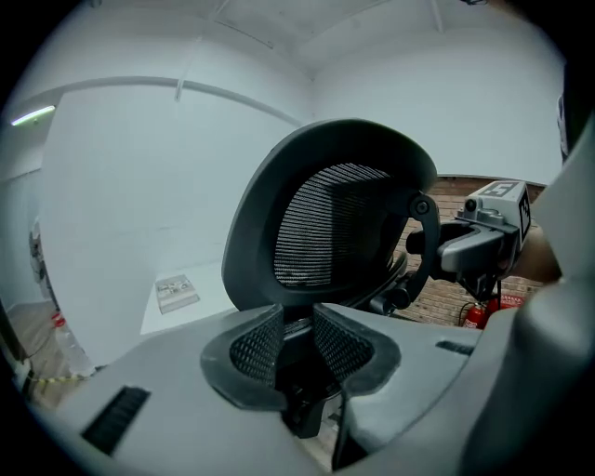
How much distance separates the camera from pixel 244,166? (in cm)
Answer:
The camera's distance to pixel 244,166 comes out to 104.5 cm.
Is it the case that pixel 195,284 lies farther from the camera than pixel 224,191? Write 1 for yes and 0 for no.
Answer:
0
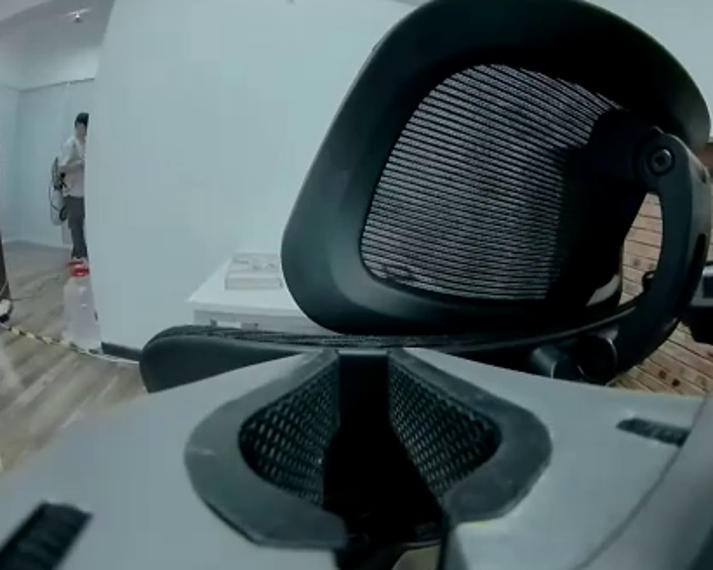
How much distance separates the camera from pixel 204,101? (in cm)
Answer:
The camera's distance to pixel 204,101 comes out to 92.4 cm.
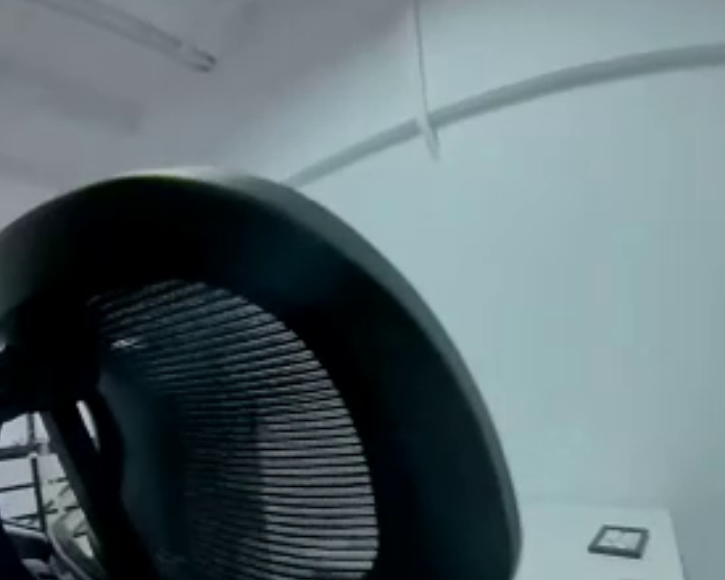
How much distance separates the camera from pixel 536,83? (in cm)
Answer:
The camera's distance to pixel 536,83 comes out to 131.1 cm.
